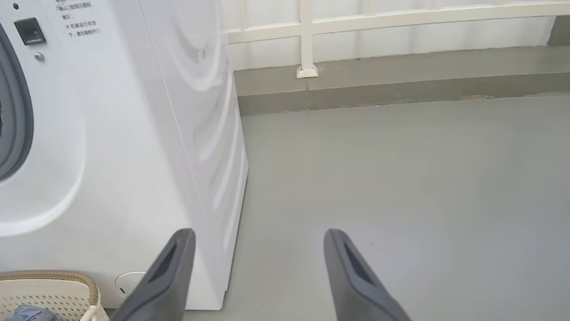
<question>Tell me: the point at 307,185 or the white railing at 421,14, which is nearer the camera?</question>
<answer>The point at 307,185.</answer>
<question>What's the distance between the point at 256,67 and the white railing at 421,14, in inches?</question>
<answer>20.5 in.</answer>
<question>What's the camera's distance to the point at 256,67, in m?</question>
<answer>1.166 m.</answer>
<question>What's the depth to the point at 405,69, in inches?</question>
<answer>43.1 in.</answer>
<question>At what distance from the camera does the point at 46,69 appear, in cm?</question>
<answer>28.8 cm.</answer>
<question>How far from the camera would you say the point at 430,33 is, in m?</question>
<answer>1.168 m.</answer>
